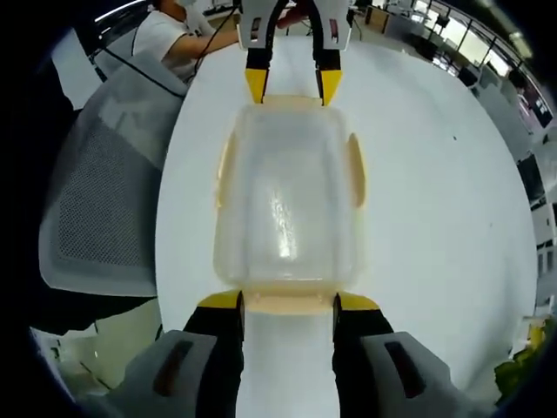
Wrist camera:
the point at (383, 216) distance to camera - 21 centimetres.
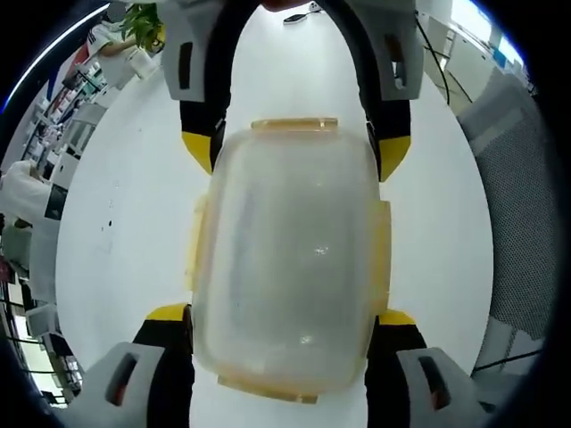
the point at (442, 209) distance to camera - 15 centimetres.
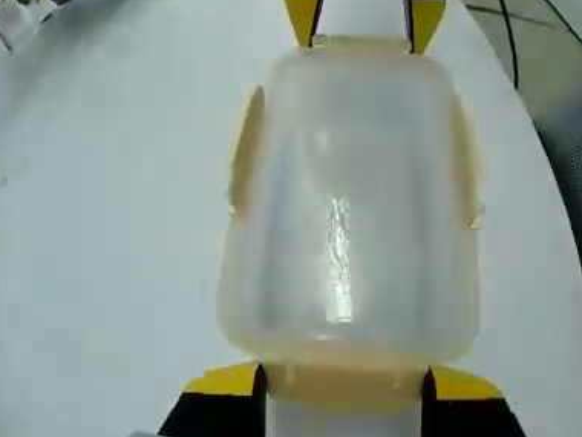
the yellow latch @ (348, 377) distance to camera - 10 centimetres.
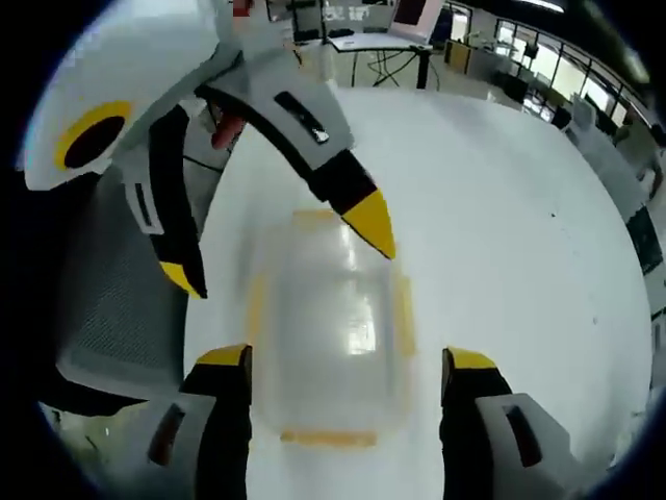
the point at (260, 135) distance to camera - 39 centimetres.
